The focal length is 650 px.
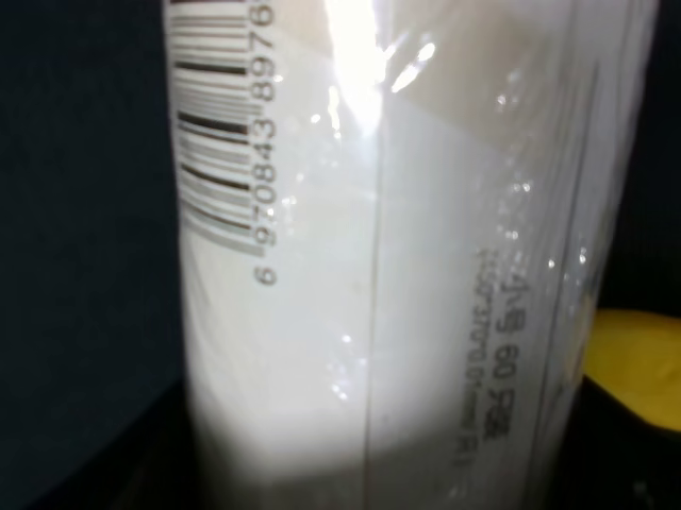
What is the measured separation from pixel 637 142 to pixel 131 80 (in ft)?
0.502

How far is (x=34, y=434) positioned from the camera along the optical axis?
20.0cm

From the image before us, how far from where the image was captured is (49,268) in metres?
0.191

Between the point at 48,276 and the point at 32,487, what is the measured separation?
6.8 centimetres

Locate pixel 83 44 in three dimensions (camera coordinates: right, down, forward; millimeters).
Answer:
(-71, -58, 181)

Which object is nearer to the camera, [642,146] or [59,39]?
[59,39]

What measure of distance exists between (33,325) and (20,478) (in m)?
0.050

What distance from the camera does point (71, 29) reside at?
7.11 inches

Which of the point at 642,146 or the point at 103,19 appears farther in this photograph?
the point at 642,146

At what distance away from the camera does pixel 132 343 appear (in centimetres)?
19.8

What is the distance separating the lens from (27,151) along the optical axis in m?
0.185

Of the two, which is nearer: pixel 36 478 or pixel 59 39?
pixel 59 39

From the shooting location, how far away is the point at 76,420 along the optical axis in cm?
20.0

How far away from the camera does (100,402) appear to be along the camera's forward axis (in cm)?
20.0

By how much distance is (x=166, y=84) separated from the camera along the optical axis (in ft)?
0.610

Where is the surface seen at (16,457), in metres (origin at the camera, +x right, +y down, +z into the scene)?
(-0.100, 0.063, 0.201)

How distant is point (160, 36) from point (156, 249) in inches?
2.39

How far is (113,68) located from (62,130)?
0.023 meters

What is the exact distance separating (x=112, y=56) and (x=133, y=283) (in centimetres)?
6.5

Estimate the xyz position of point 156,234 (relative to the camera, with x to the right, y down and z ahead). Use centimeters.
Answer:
(-5.4, -0.5, 19.2)

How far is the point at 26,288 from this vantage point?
0.192m
